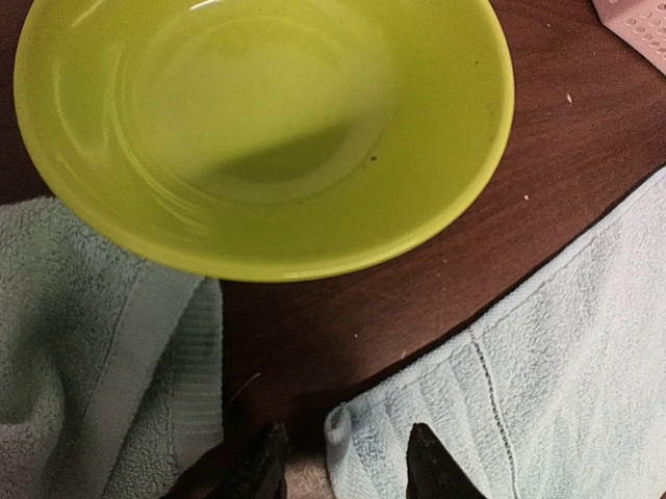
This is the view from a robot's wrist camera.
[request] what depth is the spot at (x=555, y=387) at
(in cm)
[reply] 13.5 cm
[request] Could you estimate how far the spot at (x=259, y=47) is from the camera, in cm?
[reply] 9.5 cm
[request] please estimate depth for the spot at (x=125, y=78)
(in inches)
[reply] 2.9 in
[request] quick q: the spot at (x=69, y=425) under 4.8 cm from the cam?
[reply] no
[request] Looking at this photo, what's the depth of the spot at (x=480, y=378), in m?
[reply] 0.123 m
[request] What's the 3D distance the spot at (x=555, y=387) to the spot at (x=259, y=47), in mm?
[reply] 182 mm
